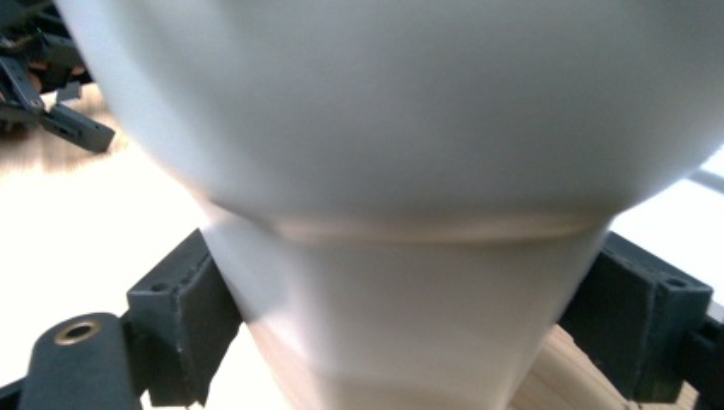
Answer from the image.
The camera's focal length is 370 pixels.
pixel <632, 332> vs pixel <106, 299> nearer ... Pixel <632, 332>
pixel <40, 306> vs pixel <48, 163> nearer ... Pixel <40, 306>
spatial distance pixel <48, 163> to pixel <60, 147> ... 2.2 cm
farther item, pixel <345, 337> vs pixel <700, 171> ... Pixel <700, 171>
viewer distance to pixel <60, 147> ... 29.0 cm
